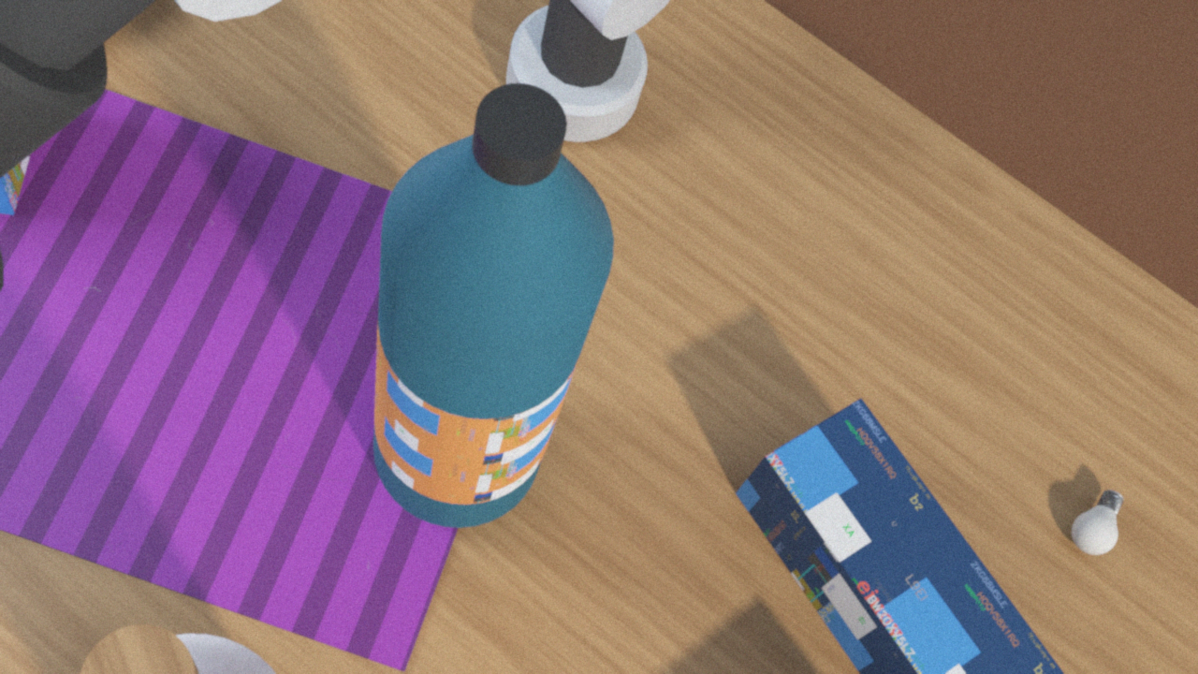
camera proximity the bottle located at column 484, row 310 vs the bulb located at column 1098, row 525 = the bottle
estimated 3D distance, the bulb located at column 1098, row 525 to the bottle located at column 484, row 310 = 16 inches
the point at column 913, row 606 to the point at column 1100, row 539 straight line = 6 inches
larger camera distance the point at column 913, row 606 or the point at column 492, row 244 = the point at column 913, row 606
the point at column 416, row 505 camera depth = 27 inches
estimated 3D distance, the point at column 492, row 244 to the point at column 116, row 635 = 7 inches
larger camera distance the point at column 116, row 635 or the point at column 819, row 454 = the point at column 819, row 454
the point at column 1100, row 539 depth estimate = 29 inches
